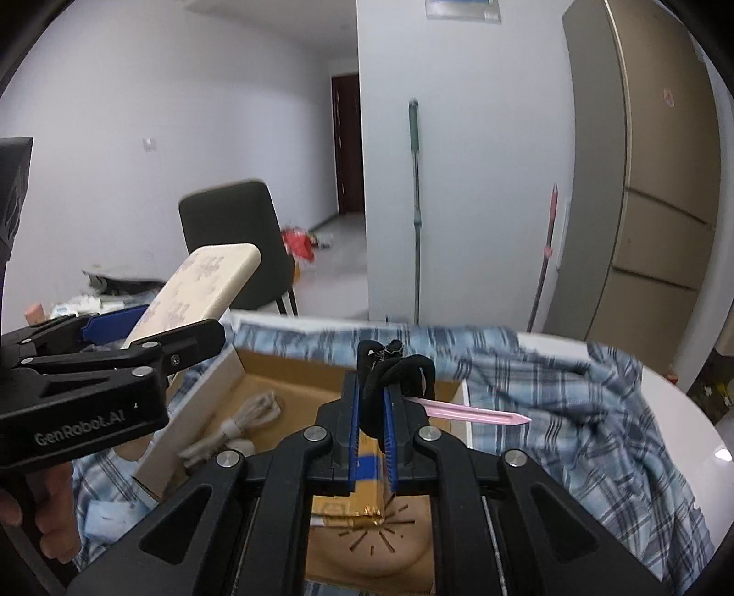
The estimated depth of point (464, 415) from the camera is 11.3 centimeters.
From the viewpoint of this photo, point (205, 199) is 80.2 centimeters away.
Looking through the camera, point (166, 195) is about 136.4 centimeters away.
Between point (507, 297) and point (251, 390), the one more in the foreground is point (251, 390).
The depth of point (283, 82) is 215.2 centimeters.
The distance of point (166, 195) from point (205, 199) is about 97.9 centimeters.
